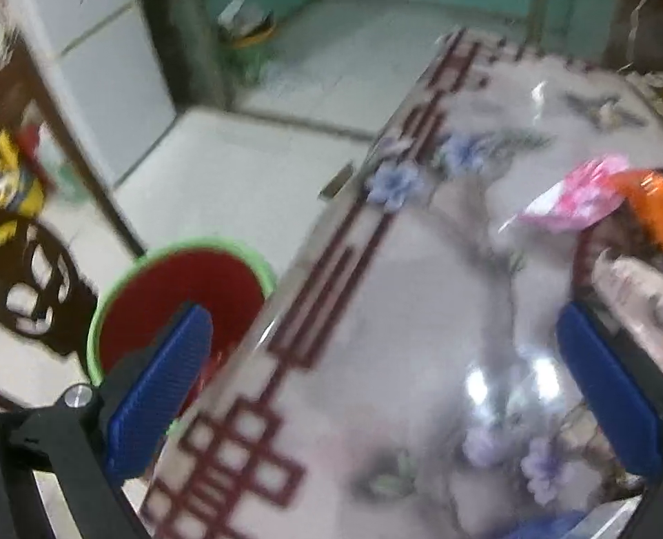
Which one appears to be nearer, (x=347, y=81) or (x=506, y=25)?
(x=347, y=81)

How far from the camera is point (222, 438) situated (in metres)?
0.31

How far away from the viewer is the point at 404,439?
293 mm

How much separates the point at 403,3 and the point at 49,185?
2308mm

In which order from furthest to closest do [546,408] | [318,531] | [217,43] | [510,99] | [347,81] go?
[347,81], [217,43], [510,99], [546,408], [318,531]

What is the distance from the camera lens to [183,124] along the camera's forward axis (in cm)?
178.1

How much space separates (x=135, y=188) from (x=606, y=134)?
1.64 m

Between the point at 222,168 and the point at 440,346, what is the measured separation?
1425 millimetres

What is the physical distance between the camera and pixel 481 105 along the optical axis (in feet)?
1.61

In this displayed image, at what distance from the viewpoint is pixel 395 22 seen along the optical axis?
7.012 ft

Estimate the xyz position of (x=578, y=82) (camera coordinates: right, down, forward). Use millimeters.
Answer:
(367, -266, 507)

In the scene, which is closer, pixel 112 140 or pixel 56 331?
pixel 56 331

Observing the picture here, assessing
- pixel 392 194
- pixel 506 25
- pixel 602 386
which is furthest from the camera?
pixel 506 25

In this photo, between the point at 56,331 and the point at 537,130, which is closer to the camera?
the point at 537,130

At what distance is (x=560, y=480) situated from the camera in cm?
25.4

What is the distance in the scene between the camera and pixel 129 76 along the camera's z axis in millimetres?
1445

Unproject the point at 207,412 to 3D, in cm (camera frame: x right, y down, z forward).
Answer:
(-10.1, 11.8, 32.2)

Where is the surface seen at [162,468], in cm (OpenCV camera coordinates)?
(-13.7, 16.4, 29.6)

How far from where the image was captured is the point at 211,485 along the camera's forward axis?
11.30 inches

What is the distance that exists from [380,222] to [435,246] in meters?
0.06

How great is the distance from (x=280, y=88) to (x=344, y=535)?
6.238 feet

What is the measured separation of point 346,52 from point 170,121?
3.171 ft

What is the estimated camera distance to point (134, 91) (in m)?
1.50
